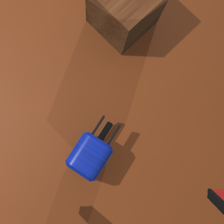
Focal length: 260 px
To grasp the block, the jaws have to slide right.
The fingertips would draw level with the plug after a forward move of 2.0in.
From the viewpoint of this photo, the block is 6.6in away.
